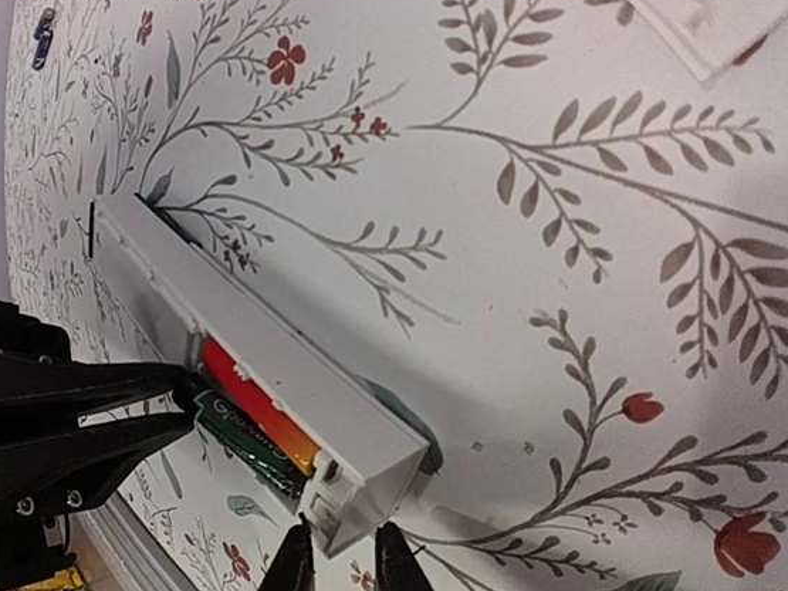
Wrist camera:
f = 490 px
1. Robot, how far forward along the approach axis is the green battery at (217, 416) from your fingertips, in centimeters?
2.9
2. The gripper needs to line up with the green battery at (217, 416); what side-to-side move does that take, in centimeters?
3.0 to the left
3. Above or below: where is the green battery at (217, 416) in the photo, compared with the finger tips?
above
